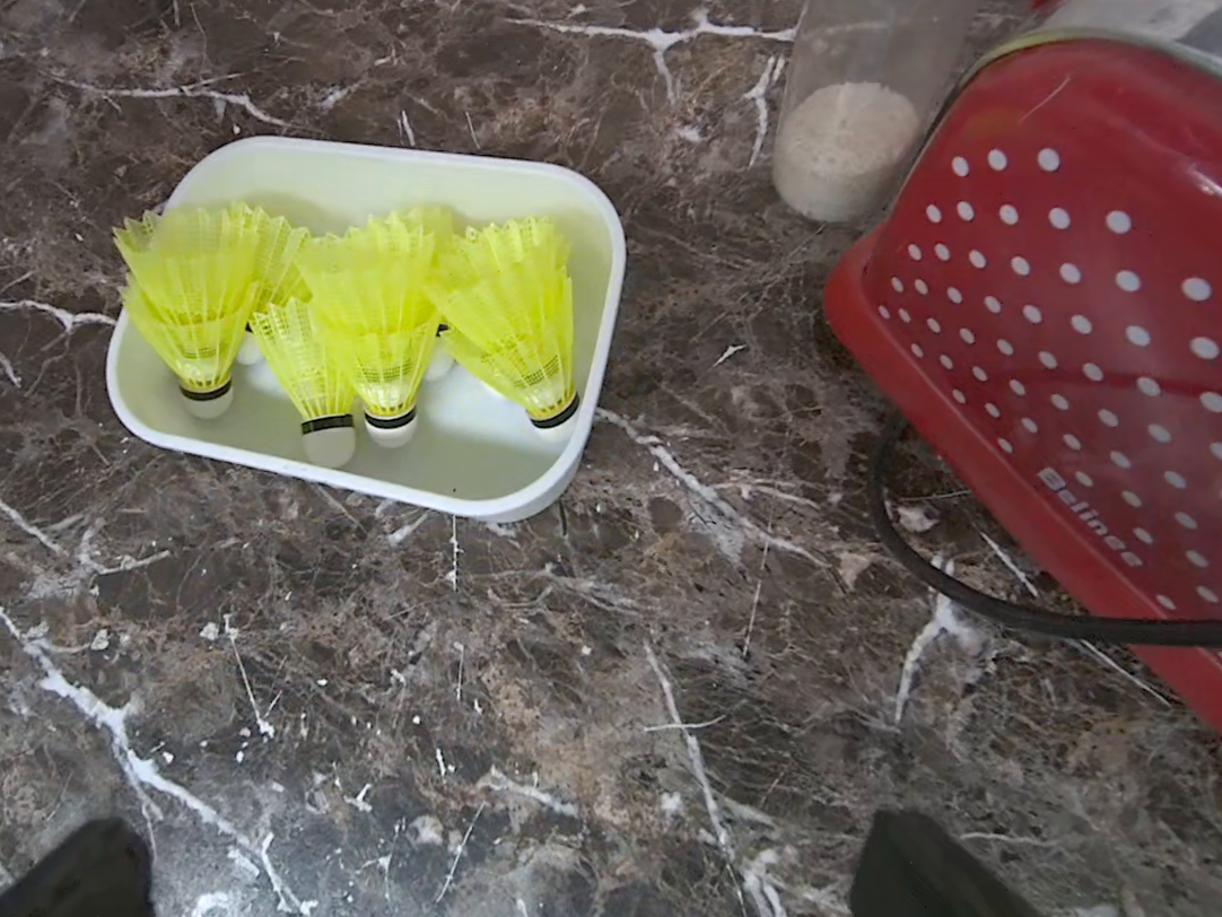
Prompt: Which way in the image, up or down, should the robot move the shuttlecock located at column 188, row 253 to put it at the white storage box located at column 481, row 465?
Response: Down.

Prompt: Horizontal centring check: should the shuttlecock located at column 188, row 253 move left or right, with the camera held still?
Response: Right.

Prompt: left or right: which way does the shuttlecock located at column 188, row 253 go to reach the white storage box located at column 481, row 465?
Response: Right.

